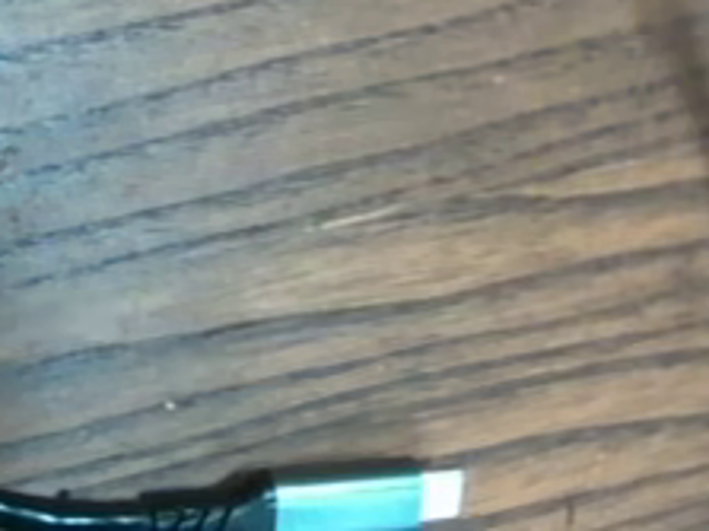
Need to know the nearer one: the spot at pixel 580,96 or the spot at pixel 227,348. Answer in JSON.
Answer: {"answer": "spot at pixel 227,348"}
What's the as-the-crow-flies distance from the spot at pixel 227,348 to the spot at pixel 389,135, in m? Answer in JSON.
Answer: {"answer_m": 0.04}
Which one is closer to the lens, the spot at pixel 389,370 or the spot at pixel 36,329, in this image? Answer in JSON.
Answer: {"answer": "spot at pixel 36,329"}
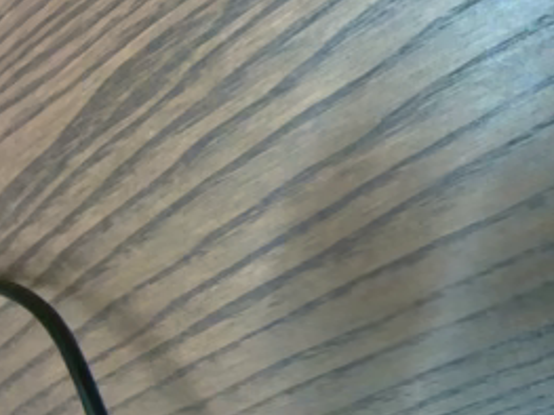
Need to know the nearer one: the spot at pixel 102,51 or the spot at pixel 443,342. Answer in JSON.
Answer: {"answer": "spot at pixel 443,342"}
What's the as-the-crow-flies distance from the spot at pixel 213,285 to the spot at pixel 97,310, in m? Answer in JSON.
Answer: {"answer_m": 0.04}
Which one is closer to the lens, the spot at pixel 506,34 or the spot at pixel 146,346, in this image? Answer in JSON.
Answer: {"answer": "spot at pixel 506,34"}
